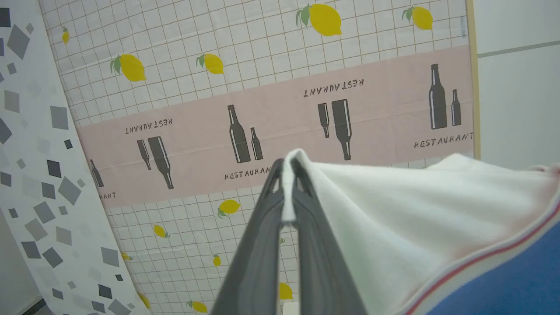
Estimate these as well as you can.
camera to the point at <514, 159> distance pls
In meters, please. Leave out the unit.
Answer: 0.700
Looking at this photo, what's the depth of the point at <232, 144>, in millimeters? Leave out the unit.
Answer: 682
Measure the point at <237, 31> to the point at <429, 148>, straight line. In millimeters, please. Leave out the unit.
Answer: 674
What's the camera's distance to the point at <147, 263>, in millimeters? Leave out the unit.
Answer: 807
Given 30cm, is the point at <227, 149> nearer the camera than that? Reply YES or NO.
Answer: NO
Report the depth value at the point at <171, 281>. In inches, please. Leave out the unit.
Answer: 32.1
